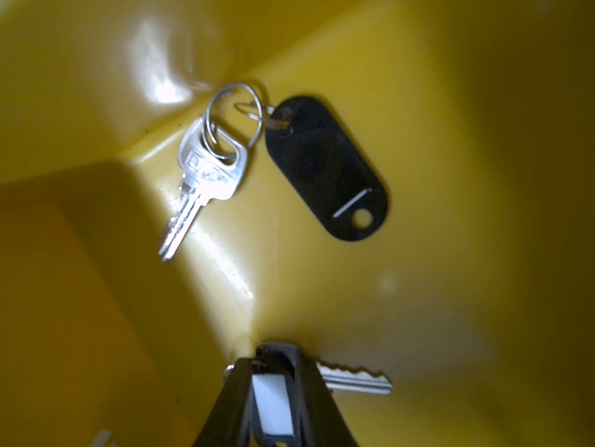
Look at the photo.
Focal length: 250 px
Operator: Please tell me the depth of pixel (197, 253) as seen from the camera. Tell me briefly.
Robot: Somewhere near 0.094 meters.
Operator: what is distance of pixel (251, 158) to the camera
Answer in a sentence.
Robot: The depth is 0.085 meters.
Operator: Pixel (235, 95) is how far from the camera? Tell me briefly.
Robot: 0.081 meters, roughly.
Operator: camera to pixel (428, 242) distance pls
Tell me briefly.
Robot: Close to 0.088 meters.
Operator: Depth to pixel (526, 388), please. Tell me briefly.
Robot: Depth: 0.099 meters.
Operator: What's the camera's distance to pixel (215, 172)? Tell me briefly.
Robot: Around 0.085 meters.
